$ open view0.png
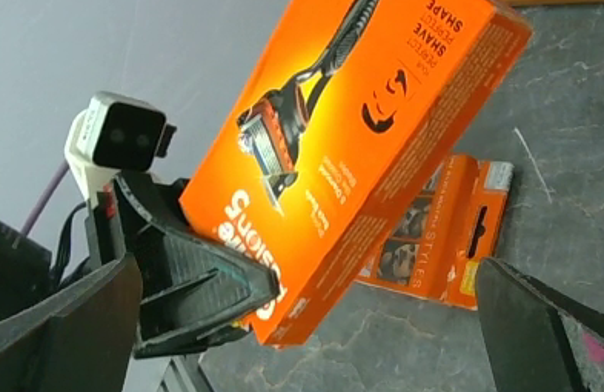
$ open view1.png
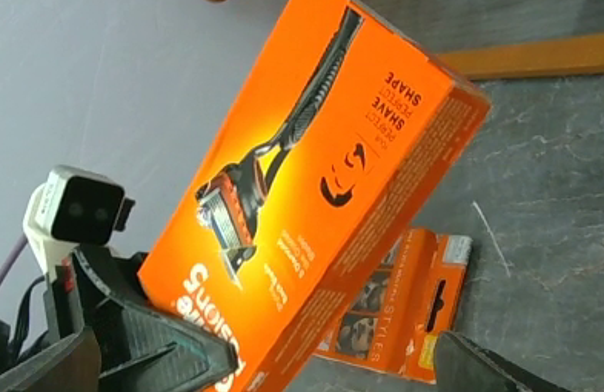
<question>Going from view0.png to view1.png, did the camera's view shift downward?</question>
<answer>no</answer>
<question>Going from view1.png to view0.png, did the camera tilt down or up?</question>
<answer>down</answer>
